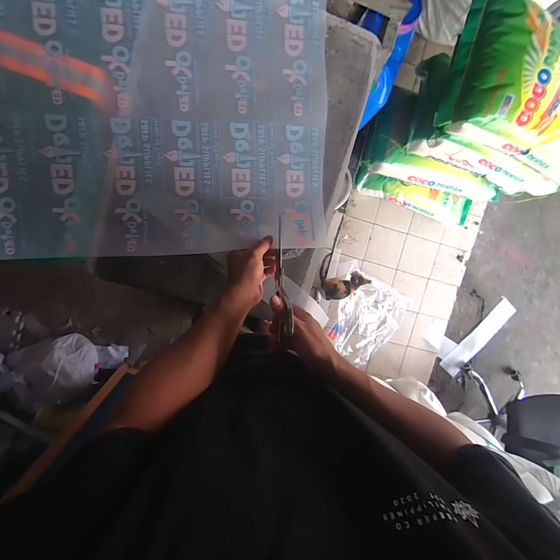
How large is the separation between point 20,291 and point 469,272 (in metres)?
2.546

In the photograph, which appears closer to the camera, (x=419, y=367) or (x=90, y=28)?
(x=90, y=28)

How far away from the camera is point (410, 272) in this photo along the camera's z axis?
1.557 metres

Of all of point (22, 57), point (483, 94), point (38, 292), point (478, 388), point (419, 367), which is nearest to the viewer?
point (22, 57)

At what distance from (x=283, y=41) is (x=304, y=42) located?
0.038m

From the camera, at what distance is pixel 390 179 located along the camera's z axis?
1.291 metres

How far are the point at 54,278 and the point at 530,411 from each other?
8.235ft

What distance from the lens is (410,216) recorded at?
1488 mm

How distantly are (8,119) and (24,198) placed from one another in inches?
4.97

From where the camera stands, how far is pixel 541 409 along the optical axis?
143.3 cm

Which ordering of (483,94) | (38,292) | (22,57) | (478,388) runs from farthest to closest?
1. (478,388)
2. (38,292)
3. (483,94)
4. (22,57)

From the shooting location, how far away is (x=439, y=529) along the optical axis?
0.634 feet

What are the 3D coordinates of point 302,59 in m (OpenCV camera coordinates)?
(0.039, -0.390, 0.471)

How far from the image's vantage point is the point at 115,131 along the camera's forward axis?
449 millimetres

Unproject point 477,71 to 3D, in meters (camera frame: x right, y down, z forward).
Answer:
(0.575, -0.605, 0.775)

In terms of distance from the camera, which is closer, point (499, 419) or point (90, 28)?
point (90, 28)

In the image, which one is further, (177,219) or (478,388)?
(478,388)

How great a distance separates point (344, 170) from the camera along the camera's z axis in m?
0.508

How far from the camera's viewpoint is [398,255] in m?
1.533

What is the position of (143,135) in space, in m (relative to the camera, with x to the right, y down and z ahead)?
(-0.234, -0.247, 0.456)

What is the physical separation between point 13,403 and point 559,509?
202.5 centimetres

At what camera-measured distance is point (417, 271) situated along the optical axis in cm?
155.7

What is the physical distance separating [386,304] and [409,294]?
169 mm
